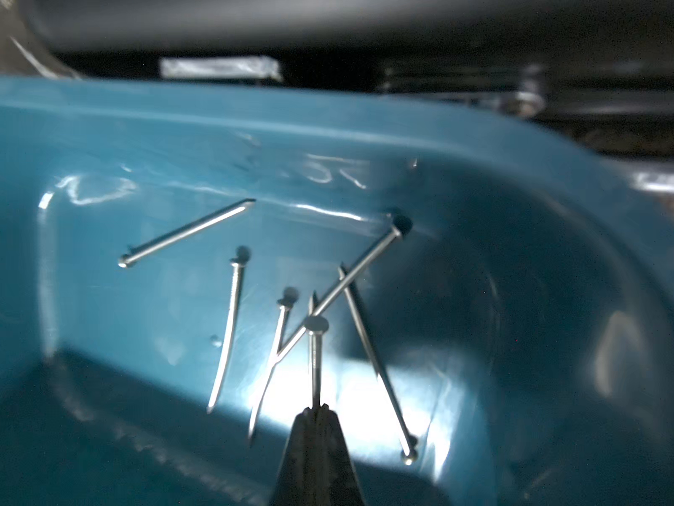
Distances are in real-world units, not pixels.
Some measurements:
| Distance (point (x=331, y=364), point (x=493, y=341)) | 2.3 in |
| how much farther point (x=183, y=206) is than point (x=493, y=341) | 0.9 in |
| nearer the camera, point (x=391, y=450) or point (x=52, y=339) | Point (x=391, y=450) |
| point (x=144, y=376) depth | 5.6 in |
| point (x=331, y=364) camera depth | 4.6 in |
